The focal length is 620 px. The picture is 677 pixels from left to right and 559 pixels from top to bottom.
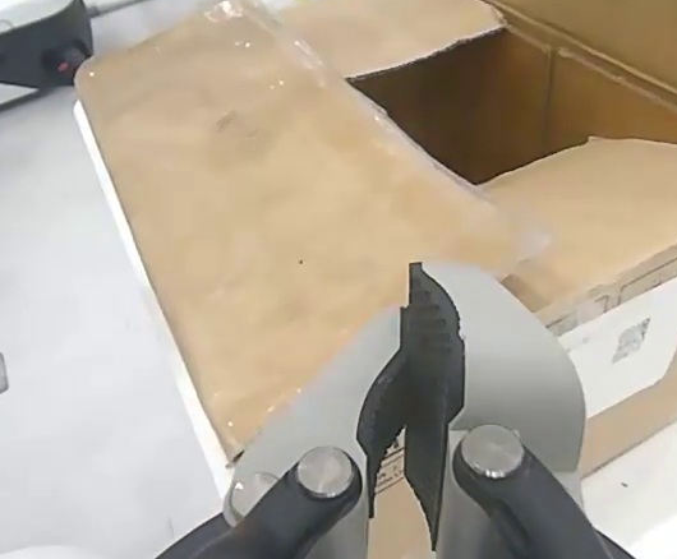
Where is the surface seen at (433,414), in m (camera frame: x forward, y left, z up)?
(0.103, -0.016, -0.023)

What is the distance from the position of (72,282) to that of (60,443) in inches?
16.85

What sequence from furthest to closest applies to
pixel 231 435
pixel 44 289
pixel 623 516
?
pixel 44 289 → pixel 623 516 → pixel 231 435

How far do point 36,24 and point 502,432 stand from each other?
2255mm

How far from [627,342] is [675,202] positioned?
58mm

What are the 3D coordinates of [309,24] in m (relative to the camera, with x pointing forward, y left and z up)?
(0.390, 0.018, 0.155)

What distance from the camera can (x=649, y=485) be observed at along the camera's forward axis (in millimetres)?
301

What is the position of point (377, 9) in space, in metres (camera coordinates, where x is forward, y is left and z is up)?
(0.391, -0.023, 0.167)

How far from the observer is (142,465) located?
1.09 meters

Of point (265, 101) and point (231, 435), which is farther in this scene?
point (265, 101)

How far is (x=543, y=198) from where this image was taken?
0.25 metres

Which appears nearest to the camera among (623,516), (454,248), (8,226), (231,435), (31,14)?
(231,435)

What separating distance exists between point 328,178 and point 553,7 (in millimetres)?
177

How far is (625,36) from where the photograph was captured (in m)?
0.29

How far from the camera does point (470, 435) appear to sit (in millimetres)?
81

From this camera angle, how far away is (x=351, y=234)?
231 mm

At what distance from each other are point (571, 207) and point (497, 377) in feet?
0.56

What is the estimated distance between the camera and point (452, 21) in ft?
1.19

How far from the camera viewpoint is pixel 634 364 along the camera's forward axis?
0.807 ft

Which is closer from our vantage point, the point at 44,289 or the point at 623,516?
the point at 623,516

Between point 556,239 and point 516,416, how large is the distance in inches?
6.04

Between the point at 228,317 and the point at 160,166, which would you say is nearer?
the point at 228,317

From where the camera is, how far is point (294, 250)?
0.765 feet
